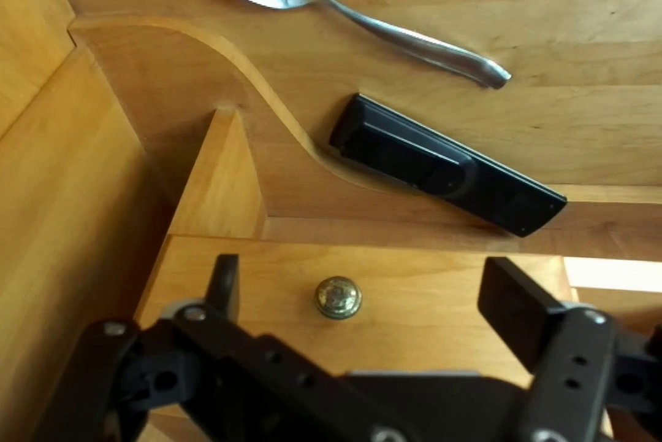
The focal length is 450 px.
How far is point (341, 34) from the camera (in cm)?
31.1
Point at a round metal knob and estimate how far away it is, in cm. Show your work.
Pixel: (339, 295)
Endpoints: (314, 297), (361, 297)
Apparent size = 361 - 314 = 47 px
Actual size ≈ 2.2 cm
Depth = focal length * actual size / apparent size = 450 * 2.2 / 47 = 21.1 cm
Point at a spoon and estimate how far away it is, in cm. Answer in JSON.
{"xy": [442, 54], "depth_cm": 30.6}
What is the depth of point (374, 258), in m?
0.23
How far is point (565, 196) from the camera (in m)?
0.38
